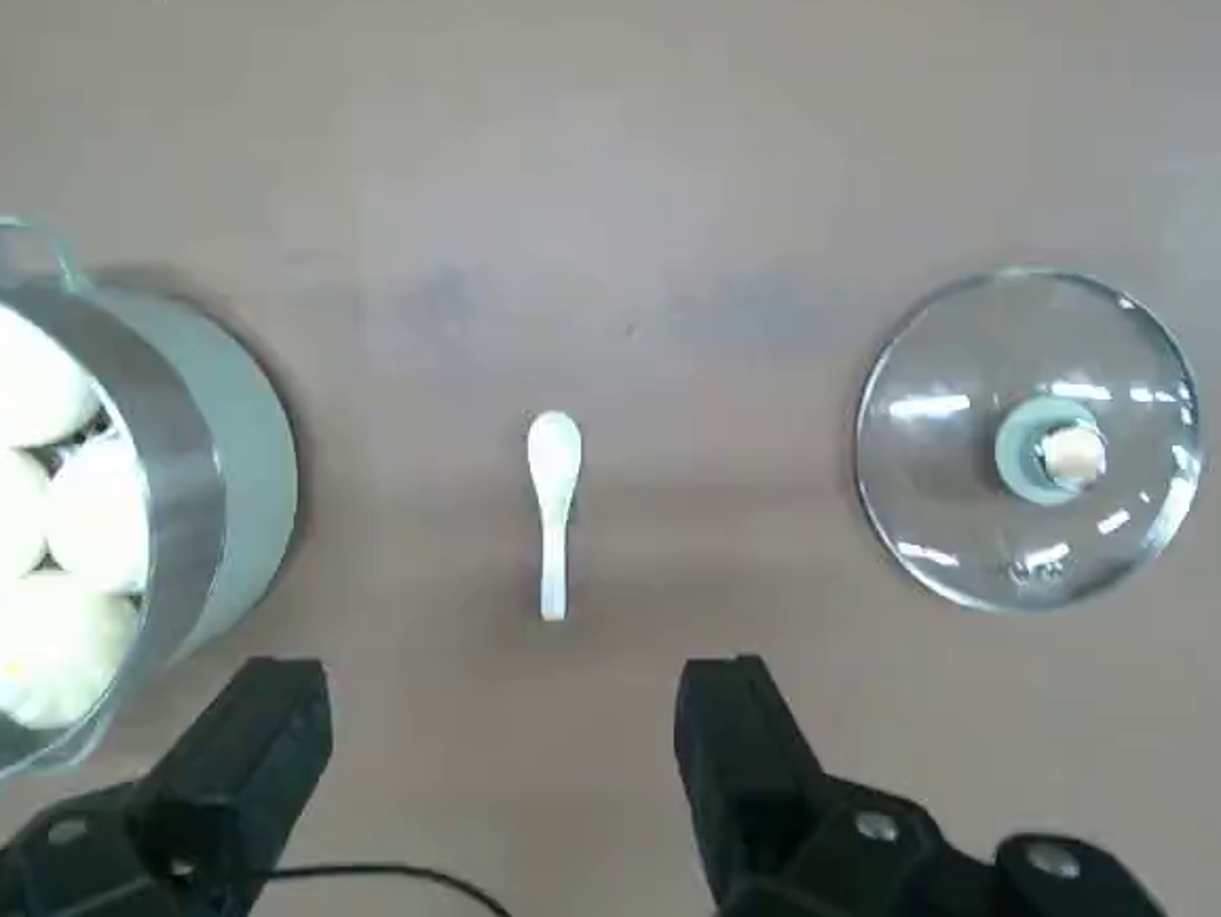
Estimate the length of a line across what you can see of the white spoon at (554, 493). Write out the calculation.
Physical size ≈ 14.2 cm
Edges: (554, 413), (554, 620)
Apparent size = 620 − 413 = 207 px
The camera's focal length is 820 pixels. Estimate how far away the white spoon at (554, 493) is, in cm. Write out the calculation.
Distance from the camera = focal length × physical size / apparent size = 820 × 14.2 / 207 = 56.3 cm
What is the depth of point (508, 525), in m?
0.568
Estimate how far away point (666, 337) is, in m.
0.558
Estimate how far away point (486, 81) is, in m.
0.544
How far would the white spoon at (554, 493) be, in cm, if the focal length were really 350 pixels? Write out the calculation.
Distance from the camera = focal length × physical size / apparent size = 350 × 14.2 / 207 = 24.0 cm
